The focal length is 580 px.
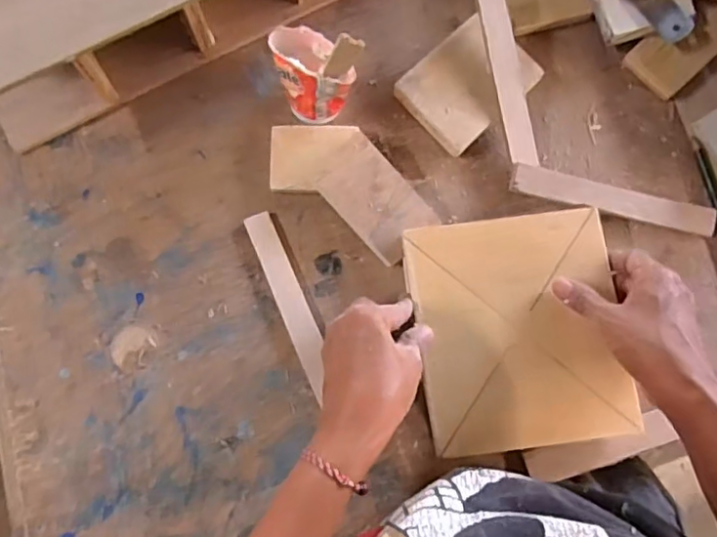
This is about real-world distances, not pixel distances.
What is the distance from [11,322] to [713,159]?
1.857ft

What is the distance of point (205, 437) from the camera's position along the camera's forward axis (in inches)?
16.45

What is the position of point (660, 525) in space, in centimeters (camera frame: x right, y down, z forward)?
(17.0, 14.4, 32.3)

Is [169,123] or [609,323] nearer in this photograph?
[609,323]

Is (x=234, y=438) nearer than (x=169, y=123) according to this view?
Yes

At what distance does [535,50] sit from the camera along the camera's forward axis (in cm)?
49.3

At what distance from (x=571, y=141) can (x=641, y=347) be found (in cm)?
19.7

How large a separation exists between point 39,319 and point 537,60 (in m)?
0.452

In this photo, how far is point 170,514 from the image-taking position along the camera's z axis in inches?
16.06

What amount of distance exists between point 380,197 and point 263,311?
0.125 meters

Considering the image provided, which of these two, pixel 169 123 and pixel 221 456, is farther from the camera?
pixel 169 123

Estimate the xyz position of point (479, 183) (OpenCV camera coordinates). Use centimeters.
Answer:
(9.8, -6.9, 46.6)

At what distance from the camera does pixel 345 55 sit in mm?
373

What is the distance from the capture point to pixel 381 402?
0.341m

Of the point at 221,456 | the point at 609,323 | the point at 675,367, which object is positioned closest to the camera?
the point at 675,367

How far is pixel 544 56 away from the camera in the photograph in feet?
1.619

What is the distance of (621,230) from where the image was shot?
0.464 meters

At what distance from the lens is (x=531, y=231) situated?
0.438m

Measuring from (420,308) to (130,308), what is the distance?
21.8 cm

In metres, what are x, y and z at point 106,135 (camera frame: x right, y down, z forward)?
(-0.201, -0.106, 0.459)

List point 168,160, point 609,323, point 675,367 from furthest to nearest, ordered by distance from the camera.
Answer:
point 168,160 > point 609,323 > point 675,367

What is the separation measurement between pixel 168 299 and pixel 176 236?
0.049 metres

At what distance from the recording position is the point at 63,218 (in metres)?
0.443
